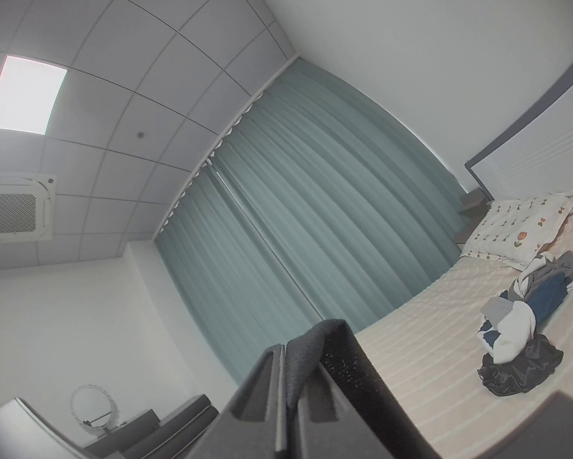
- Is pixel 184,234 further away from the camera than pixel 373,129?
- yes
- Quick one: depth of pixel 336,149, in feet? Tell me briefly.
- Roughly 5.7 feet.
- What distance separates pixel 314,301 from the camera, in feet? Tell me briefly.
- Somewhere near 5.8 feet.
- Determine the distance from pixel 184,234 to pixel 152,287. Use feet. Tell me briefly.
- Straight line: 2.8 feet.
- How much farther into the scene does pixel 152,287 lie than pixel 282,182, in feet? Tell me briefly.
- Pixel 152,287 is 1.1 feet farther back.
